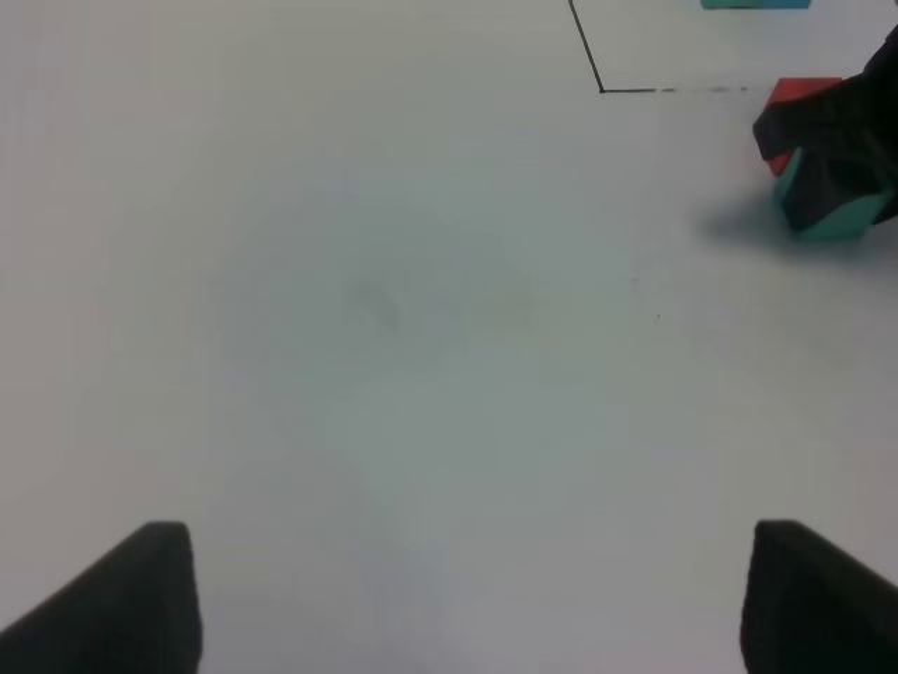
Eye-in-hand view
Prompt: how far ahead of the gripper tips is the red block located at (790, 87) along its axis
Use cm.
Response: 40.0 centimeters

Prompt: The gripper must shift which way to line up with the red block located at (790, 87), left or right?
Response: right

